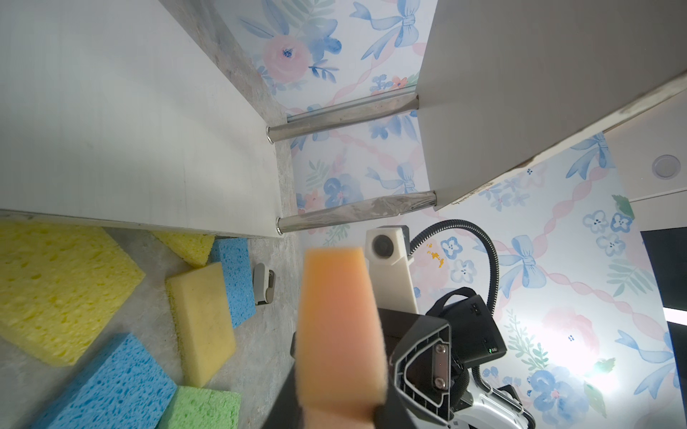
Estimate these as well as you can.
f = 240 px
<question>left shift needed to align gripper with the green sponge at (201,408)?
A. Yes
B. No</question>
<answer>A. Yes</answer>
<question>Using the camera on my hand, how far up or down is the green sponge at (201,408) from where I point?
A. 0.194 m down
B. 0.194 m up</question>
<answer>A. 0.194 m down</answer>
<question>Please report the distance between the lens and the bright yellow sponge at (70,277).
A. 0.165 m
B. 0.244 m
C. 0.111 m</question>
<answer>A. 0.165 m</answer>
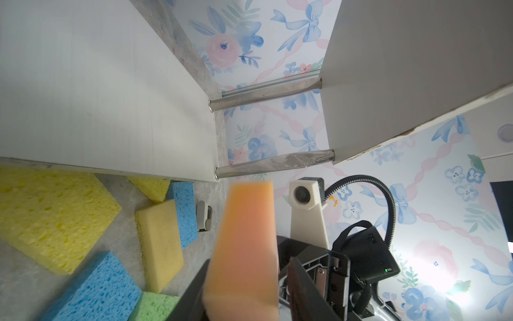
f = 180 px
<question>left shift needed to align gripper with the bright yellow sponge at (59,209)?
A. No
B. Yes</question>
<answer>B. Yes</answer>
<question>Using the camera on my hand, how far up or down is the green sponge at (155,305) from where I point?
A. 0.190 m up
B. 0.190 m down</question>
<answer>B. 0.190 m down</answer>
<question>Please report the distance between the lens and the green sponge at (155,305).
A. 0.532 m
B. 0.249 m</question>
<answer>B. 0.249 m</answer>
